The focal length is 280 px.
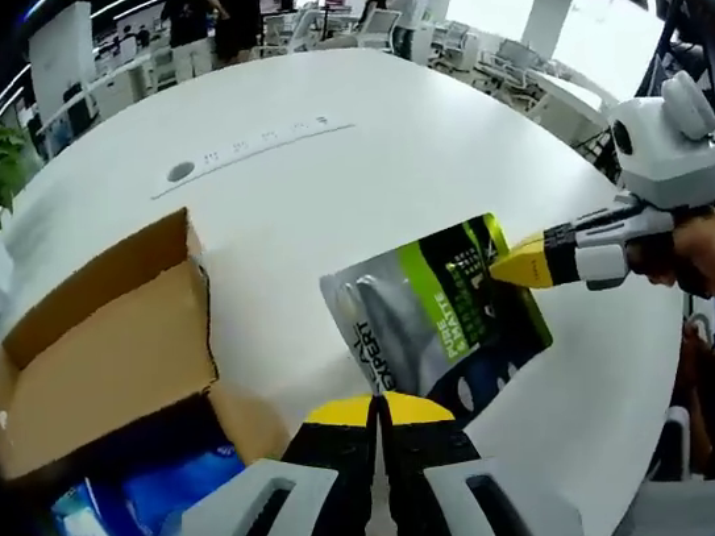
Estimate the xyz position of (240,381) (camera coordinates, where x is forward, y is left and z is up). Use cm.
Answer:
(16.2, 7.9, -7.4)

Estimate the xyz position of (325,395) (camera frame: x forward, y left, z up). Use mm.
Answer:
(161, 21, -80)

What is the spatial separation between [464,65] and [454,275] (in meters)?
4.606

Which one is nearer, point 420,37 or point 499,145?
point 499,145

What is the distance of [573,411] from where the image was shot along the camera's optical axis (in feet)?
0.482

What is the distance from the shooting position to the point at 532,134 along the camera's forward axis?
425 millimetres

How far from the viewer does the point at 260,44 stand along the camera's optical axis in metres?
1.777

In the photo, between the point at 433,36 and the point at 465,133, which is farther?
the point at 433,36

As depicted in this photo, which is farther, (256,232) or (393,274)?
(256,232)

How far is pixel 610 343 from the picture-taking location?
17.9cm

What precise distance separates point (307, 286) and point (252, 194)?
0.128 meters

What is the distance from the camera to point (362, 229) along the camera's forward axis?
243 millimetres

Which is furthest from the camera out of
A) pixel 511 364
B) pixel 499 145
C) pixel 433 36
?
pixel 433 36

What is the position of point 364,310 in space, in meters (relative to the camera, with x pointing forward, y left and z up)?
(0.138, -0.003, -0.021)

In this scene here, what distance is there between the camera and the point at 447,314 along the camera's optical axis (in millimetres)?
154

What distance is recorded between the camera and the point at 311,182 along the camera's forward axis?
0.910 ft

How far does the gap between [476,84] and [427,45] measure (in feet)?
2.878

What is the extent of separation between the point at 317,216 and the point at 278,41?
2540mm

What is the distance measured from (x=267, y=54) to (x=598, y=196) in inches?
107.53

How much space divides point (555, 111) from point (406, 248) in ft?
7.211

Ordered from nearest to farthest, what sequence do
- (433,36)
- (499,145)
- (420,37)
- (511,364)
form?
(511,364) < (499,145) < (420,37) < (433,36)

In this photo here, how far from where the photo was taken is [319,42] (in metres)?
2.084

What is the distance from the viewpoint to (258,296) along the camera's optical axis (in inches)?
7.84
